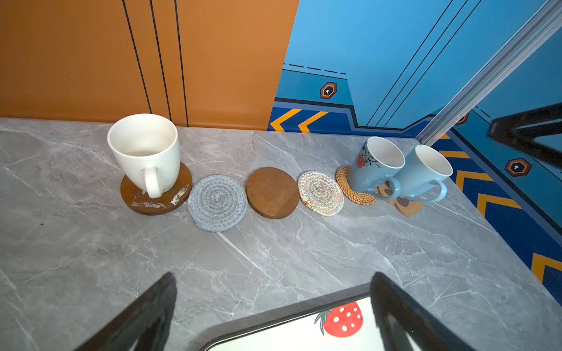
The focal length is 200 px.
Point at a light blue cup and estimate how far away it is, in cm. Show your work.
Location: (385, 151)
Edges: (370, 194), (387, 140)
Size in pixels = sqrt((387 - 370)^2 + (194 - 140)^2) = 57 px
Actual size ≈ 11.4 cm
Depth = focal length * actual size / size in pixels = 200 * 11.4 / 57 = 40.0 cm
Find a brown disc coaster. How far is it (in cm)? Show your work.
Location: (272, 189)
Edges: (246, 193), (299, 193)
Size in pixels = 299 - 246 = 53 px
Actual size ≈ 10.7 cm
Depth = focal length * actual size / size in pixels = 200 * 10.7 / 53 = 40.4 cm
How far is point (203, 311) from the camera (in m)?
0.263
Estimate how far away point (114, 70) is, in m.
0.363
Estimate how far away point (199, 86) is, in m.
0.421
